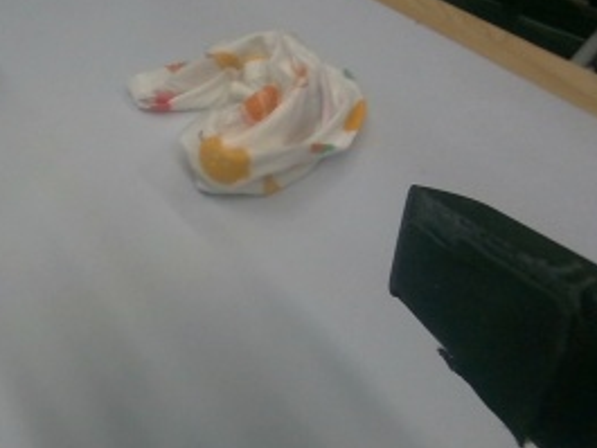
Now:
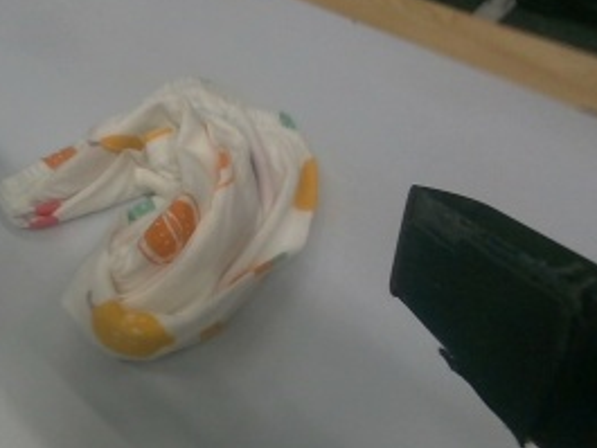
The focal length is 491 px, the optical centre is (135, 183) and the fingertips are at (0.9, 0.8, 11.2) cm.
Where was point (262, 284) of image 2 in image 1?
[311, 173]
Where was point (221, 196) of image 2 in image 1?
[297, 92]
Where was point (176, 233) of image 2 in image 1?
[265, 105]
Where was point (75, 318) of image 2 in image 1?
[187, 149]
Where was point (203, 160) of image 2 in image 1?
[288, 72]
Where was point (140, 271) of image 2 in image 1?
[237, 124]
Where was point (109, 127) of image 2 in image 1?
[221, 45]
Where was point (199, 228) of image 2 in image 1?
[280, 106]
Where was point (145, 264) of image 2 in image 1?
[241, 120]
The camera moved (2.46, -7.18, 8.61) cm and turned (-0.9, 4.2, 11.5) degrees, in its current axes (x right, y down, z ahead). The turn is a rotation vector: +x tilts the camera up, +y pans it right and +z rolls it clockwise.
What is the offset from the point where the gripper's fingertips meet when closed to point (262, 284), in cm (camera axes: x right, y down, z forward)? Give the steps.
Match in image 1: (311, 173)
Lens distortion: small
With the camera's turn undone = (311, 173) rotated by (0.9, -4.2, -11.5) degrees = (266, 135)
Shift in y = 135 - 284 = -149 px
Pixels from centre = 135 - 183 = -48 px
Depth = (focal length * move down - pixels from centre * move ahead) / shift = (491 * (-7.18) - (-48) * 8.61) / (-149) = (-3525.38 - (-413.28)) / (-149) = -3112.1 / (-149) = 20.9 cm
Right of the camera = (x - centre x) * depth / focal length = (262 - 135) * 20.9 / 491 = 5.4 cm
Down from the camera = (y - centre y) * depth / focal length = (284 - 183) * 20.9 / 491 = 4.3 cm
Offset = (right, down, depth) - fingertips = (5.4, 4.3, 20.9) - (0.9, 0.8, 11.2) = (4.5, 3.5, 9.7) cm
Would the fingertips close on that exact spot? no
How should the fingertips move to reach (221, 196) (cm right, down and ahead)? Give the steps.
Match in image 1: (297, 92)
Lens distortion: small
With the camera's turn undone = (297, 92) rotated by (0.9, -4.2, -11.5) degrees = (237, 59)
Shift in y = 59 - 196 = -137 px
Pixels from centre = 59 - 183 = -124 px
Depth = (focal length * move down - pixels from centre * move ahead) / shift = (491 * (-7.18) - (-124) * 8.61) / (-137) = (-3525.38 - (-1067.64)) / (-137) = -2457.74 / (-137) = 17.9 cm
Right of the camera = (x - centre x) * depth / focal length = (221 - 135) * 17.9 / 491 = 3.1 cm
Down from the camera = (y - centre y) * depth / focal length = (196 - 183) * 17.9 / 491 = 0.5 cm
Offset = (right, down, depth) - fingertips = (3.1, 0.5, 17.9) - (0.9, 0.8, 11.2) = (2.2, -0.3, 6.7) cm
Would the fingertips close on that exact spot? no
